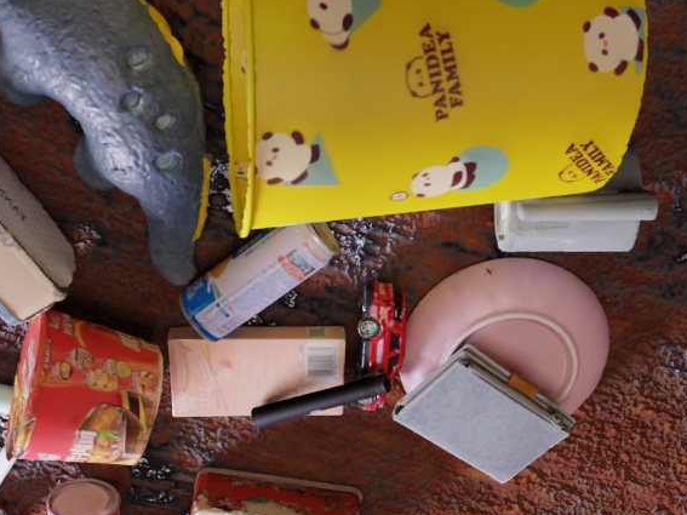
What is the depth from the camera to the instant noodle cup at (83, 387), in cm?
95.3
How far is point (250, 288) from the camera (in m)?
0.906
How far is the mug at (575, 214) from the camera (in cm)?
87.1
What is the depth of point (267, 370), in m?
0.991
